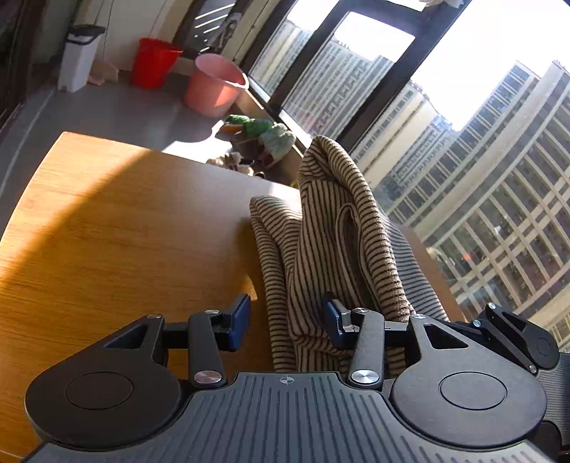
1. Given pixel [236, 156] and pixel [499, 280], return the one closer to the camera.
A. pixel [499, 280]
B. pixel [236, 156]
A.
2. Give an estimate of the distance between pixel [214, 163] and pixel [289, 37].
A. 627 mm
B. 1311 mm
B.
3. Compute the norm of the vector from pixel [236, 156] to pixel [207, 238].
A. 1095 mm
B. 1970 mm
A.
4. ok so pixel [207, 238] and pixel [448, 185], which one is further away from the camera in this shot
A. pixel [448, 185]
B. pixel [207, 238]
A.
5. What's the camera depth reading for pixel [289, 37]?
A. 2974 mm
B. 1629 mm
B.
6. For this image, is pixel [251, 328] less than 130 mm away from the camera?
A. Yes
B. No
B.
